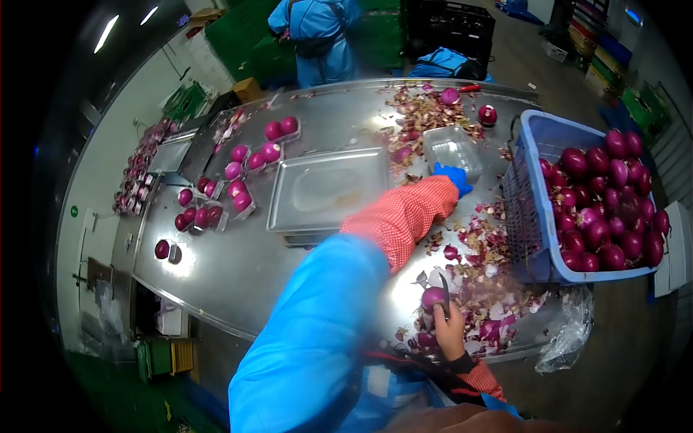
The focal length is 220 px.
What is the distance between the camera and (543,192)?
33.4 cm

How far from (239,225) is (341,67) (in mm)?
1106

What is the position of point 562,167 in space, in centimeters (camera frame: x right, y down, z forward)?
(56.9, -14.2, 46.5)

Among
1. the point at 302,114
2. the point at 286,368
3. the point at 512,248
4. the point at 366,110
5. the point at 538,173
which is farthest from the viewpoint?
the point at 302,114

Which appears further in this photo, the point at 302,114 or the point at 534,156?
the point at 302,114

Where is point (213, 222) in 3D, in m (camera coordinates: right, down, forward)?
(-0.617, 0.028, 0.710)

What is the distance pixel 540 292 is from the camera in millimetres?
479

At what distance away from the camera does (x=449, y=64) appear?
1.145 m

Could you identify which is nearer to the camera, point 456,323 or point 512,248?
point 456,323

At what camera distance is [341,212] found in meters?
0.573

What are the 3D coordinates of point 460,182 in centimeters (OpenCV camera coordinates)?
(21.2, -7.7, 49.0)

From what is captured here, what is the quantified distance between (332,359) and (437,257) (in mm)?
477

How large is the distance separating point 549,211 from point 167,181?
1550 mm

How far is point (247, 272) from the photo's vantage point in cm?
65.9

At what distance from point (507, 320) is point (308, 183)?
0.683 meters

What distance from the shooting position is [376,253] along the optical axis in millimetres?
302

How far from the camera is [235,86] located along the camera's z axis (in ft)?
5.870

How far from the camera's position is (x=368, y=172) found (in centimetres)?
60.1

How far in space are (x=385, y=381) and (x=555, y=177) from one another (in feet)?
2.297

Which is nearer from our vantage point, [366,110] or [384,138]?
[384,138]

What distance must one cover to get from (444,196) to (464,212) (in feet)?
0.934

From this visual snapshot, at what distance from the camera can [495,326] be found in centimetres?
46.0

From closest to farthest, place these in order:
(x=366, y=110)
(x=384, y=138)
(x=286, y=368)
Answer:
(x=286, y=368) < (x=384, y=138) < (x=366, y=110)
